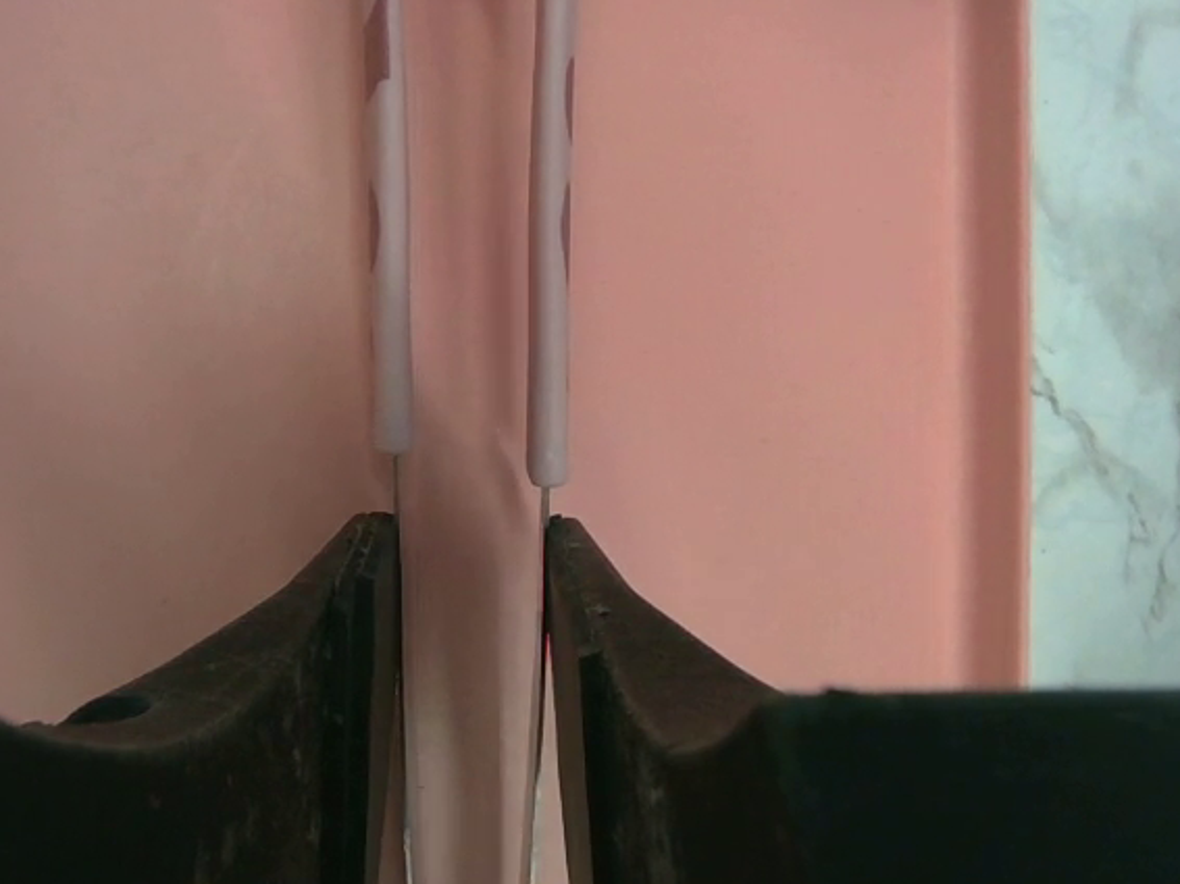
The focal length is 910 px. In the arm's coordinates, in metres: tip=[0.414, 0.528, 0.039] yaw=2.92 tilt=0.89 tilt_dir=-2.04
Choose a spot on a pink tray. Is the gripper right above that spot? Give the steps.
Pink tray: at (30, 98)
Spot straight below the gripper: (453, 521)
Offset right in the picture ≈ -0.068 m
Offset up in the picture ≈ 0.070 m
Picture right, in the arm's axes = (cos(yaw), sin(yaw)) = (cos(2.92), sin(2.92)) = (-0.976, 0.220)
Picture up, in the arm's axes = (-sin(yaw), cos(yaw)) = (-0.220, -0.976)
Move = offset right × picture right + offset up × picture up = -0.068 × (-0.976, 0.220) + 0.070 × (-0.220, -0.976) = (0.051, -0.083) m
New position = tip + move = (0.414, 0.528) + (0.051, -0.083) = (0.465, 0.445) m
Length of the move = √(0.051² + (-0.083)²) = 0.097 m
Lined up (within 0.02 m)? 0.097 ≥ 0.02, so no
